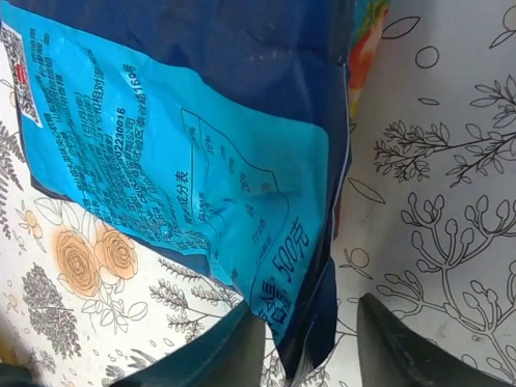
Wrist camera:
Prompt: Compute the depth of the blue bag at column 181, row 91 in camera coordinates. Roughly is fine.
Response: 0.10 m

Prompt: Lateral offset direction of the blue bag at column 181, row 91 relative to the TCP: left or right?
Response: Left

